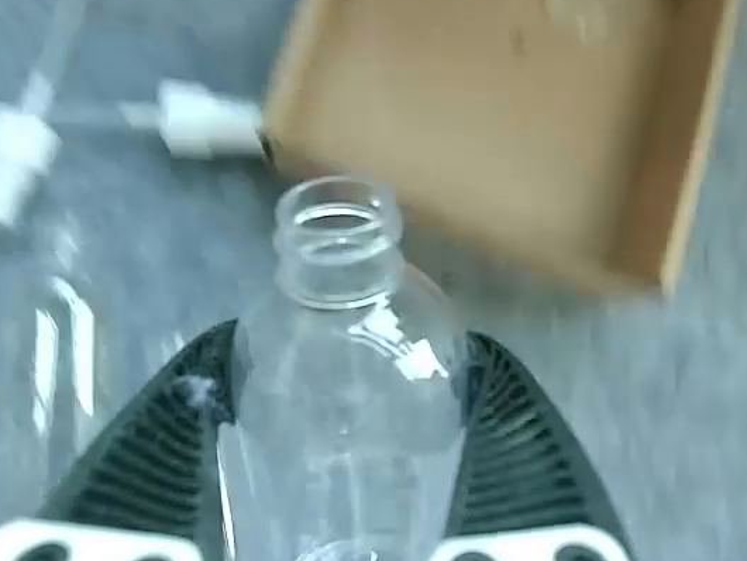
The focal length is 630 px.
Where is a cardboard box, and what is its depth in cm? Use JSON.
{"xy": [506, 128], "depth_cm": 27.6}
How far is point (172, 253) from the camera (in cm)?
25.6
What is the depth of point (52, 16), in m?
0.28
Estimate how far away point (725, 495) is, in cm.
24.7
